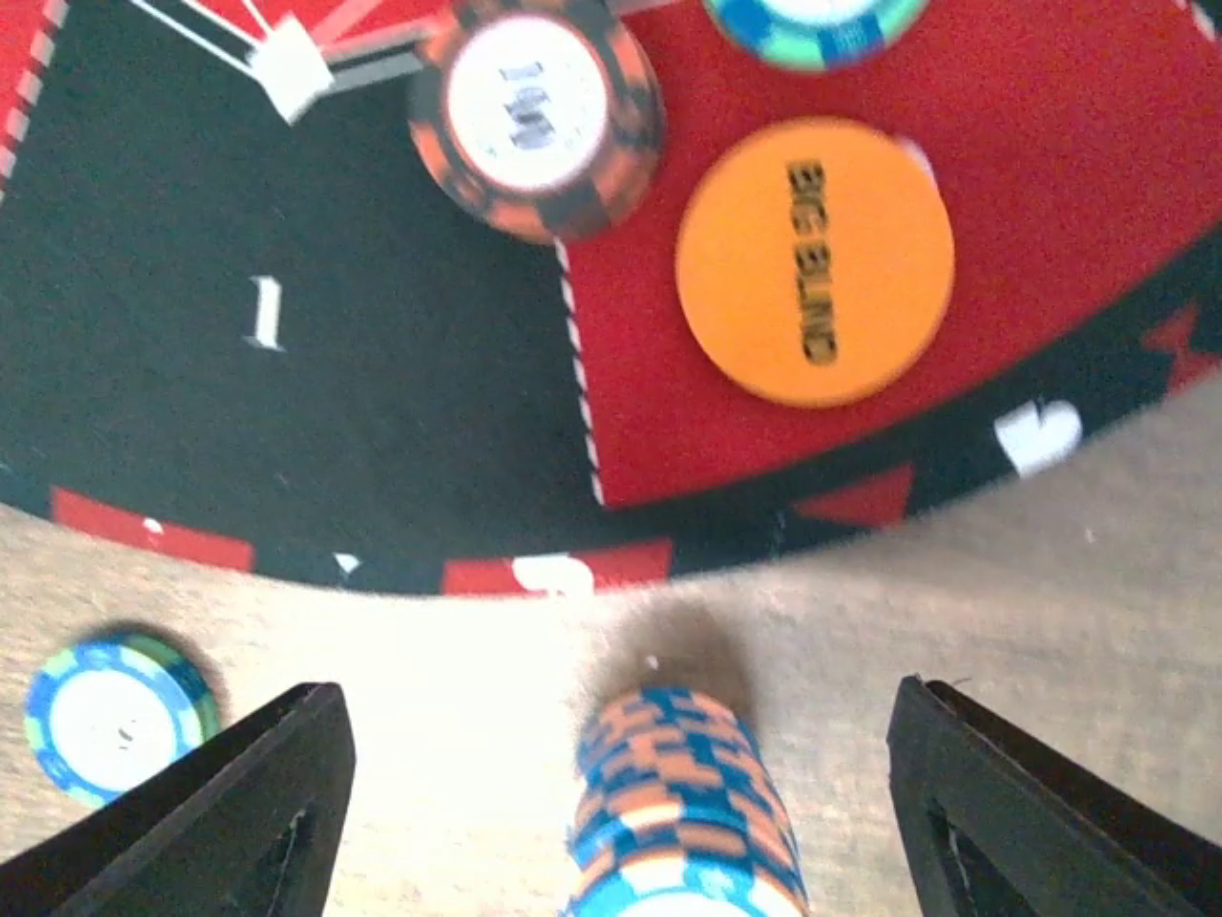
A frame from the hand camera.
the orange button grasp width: 4.9 centimeters
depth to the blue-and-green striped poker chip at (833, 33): 12.1 centimeters
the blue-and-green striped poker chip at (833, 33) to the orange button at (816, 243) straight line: 3.3 centimeters
